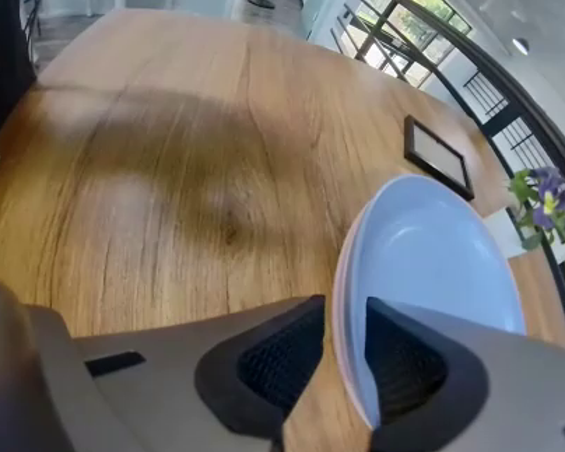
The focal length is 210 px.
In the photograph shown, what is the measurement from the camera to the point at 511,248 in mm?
167

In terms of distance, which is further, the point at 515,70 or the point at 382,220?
the point at 515,70

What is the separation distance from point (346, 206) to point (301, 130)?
0.10 meters

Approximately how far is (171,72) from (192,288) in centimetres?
23.1

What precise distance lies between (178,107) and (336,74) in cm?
25.5

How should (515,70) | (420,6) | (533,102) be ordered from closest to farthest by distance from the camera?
(533,102) < (420,6) < (515,70)

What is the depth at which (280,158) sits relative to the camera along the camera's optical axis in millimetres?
197

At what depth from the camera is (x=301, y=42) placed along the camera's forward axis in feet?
1.02

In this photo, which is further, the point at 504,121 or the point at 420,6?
the point at 420,6

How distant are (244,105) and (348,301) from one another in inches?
8.39

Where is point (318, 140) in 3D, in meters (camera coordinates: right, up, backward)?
(0.036, 0.094, -0.219)

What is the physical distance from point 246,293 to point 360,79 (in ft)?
1.27

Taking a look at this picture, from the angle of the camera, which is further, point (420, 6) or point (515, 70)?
point (515, 70)

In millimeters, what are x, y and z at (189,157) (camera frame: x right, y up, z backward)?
(-80, 55, -175)

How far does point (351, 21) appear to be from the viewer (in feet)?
9.23

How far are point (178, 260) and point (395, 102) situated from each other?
16.18 inches

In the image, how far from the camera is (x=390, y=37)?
2.97m

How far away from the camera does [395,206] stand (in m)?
0.16

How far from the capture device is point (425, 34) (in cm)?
334.0

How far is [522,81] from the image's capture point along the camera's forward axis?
81.52 inches

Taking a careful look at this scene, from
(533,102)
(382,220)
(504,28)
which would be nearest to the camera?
(382,220)

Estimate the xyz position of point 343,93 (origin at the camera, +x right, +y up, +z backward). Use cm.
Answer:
(8.3, 20.3, -27.4)

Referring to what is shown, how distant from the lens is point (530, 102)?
12.29 inches
